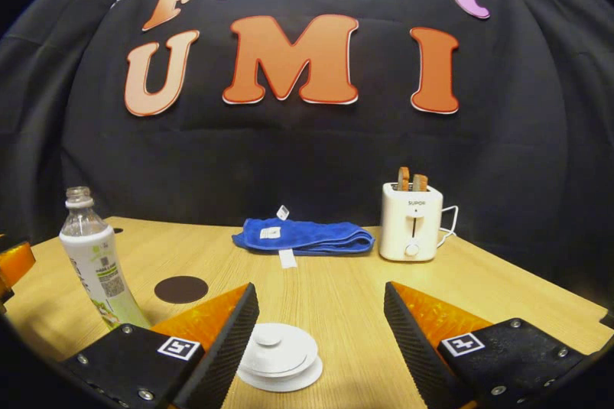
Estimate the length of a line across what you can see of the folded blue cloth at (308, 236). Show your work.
Real size ≈ 33.1 cm
Opposite edges: (240, 232), (374, 241)
Size in the image = √((374 − 240)² + (241 − 232)²) = 134 px
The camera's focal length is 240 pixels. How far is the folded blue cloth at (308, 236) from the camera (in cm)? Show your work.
Depth = focal length × real size / size in the image = 240 × 33.1 / 134 = 59.3 cm
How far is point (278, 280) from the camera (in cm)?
40.5
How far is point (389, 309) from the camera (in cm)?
12.5
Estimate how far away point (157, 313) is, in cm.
24.3
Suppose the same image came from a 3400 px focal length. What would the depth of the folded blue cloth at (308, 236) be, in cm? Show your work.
Depth = focal length × real size / size in the image = 3400 × 33.1 / 134 = 839.9 cm
